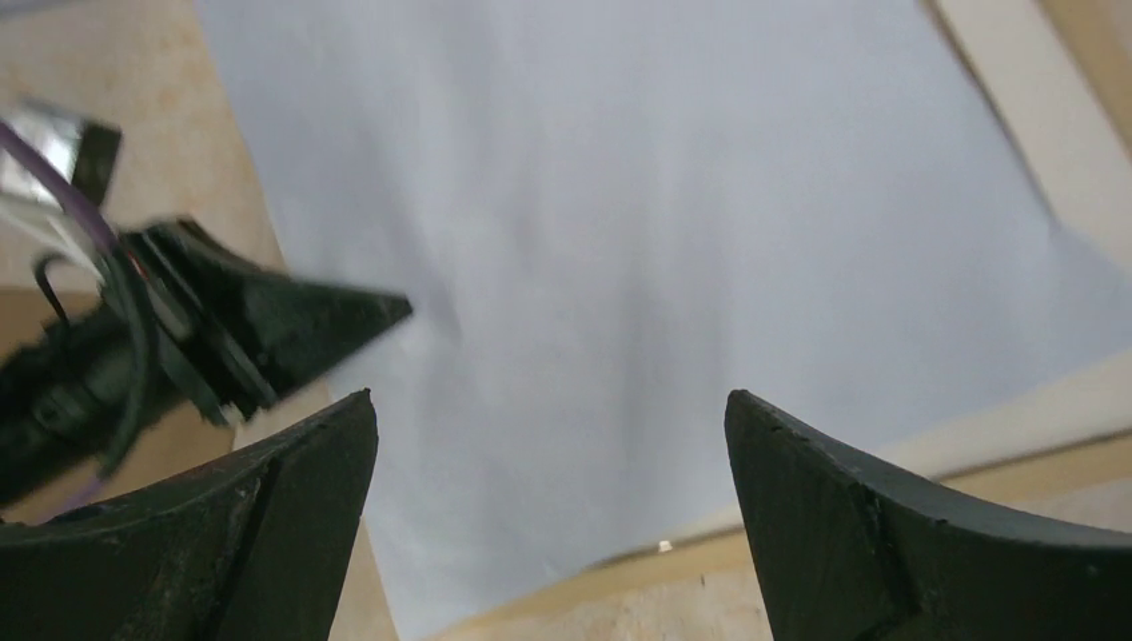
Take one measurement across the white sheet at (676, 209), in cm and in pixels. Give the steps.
True size ≈ 38.2 cm
Edge pixels: (404, 292), (1084, 86)
Size in pixels = √((1084 − 404)² + (292 − 86)²) = 711 px
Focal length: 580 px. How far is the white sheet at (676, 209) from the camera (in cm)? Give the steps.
Distance = focal length × true size ÷ size in pixels = 580 × 38.2 ÷ 711 = 31.2 cm
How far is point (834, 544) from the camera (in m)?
0.091
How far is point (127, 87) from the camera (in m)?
0.493
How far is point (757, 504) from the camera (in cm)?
12.6
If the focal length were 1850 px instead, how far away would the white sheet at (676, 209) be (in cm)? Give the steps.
Distance = focal length × true size ÷ size in pixels = 1850 × 38.2 ÷ 711 = 99.4 cm
